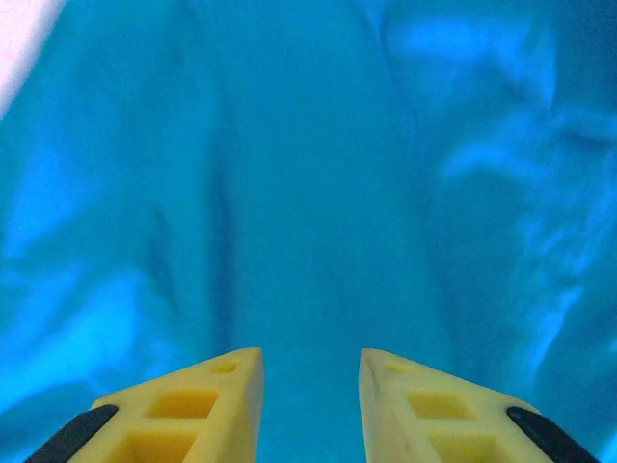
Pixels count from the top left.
- How far off is the spot at [56, 219] from whoever took this picture?
- I'd say 7.2 inches.
- Identify the one closer to the camera: the spot at [128, 308] or the spot at [277, 30].
- I'd say the spot at [277, 30].
- Depth of the spot at [307, 67] from the viewer?
- I'd estimate 6.0 inches.
- Between the spot at [199, 31] and the spot at [277, 30], what's the distance?
- I get 1.4 inches.
